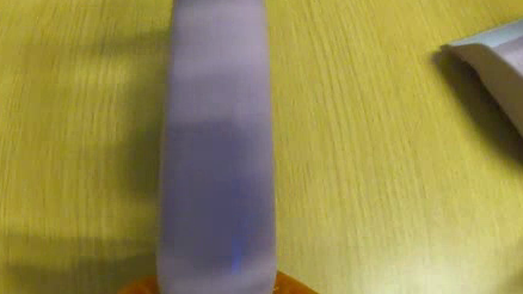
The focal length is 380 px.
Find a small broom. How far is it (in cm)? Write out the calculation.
Position in the image: (216, 140)
Opposite edges: (159, 222), (275, 222)
Size in the image = 275 - 159 = 116 px
Physical size: about 3.6 cm
Distance = focal length * physical size / size in the image = 380 * 3.6 / 116 = 11.8 cm
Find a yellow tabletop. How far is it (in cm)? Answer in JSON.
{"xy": [11, 116], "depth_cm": 21.9}
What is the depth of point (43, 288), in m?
0.17
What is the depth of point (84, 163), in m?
0.20
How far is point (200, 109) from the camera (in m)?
0.12
